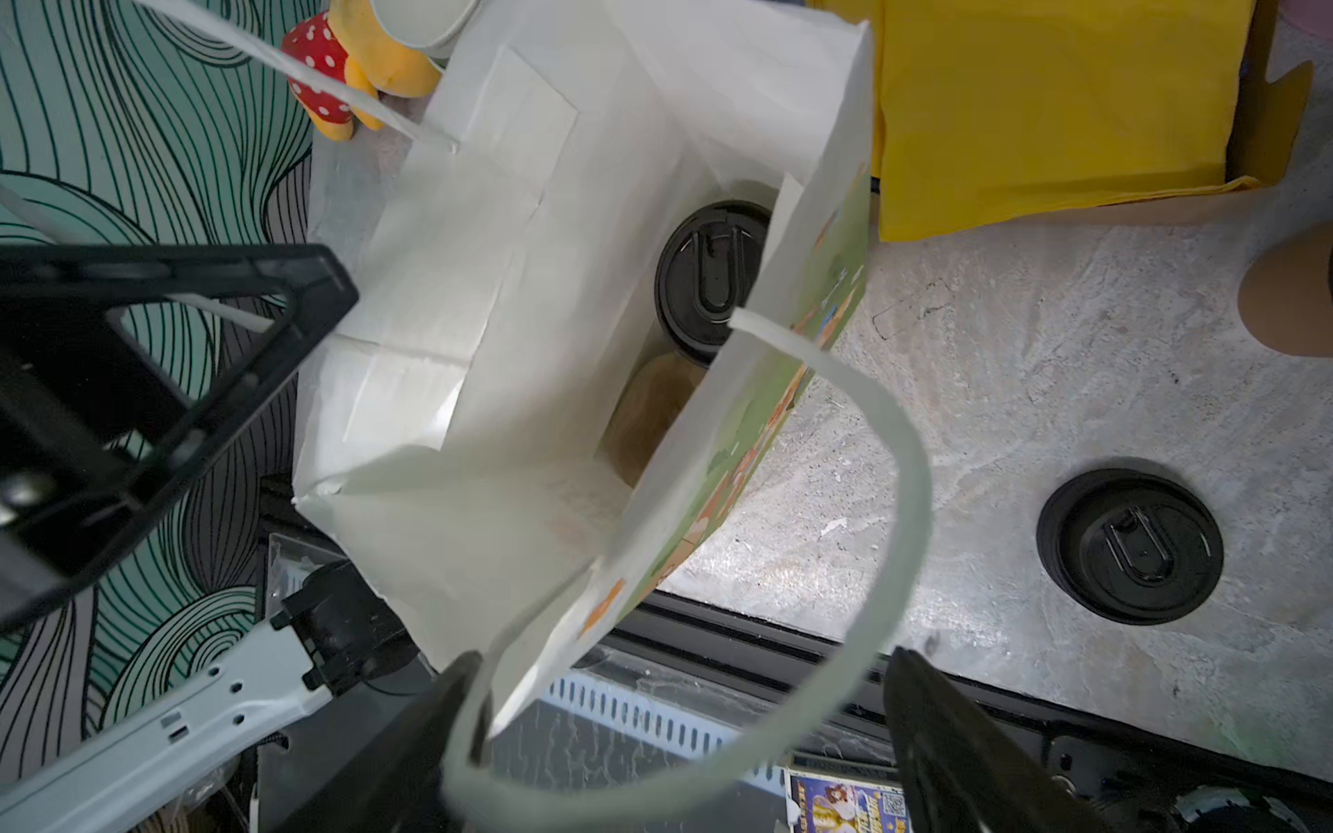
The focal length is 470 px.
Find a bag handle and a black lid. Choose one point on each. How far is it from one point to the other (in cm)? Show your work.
Bag handle: pixel (502, 805), depth ≈ 7.1 cm
Black lid: pixel (1127, 533), depth ≈ 28.7 cm
Difference across the image ≈ 29.8 cm
Depth difference = 28.7 - 7.1 = 21.6 cm
Total distance = √(difference across the image² + depth difference²) = √(29.8² + 21.6²) = 36.8 cm
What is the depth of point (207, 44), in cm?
48.6
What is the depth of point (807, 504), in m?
0.372
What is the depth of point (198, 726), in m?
0.287
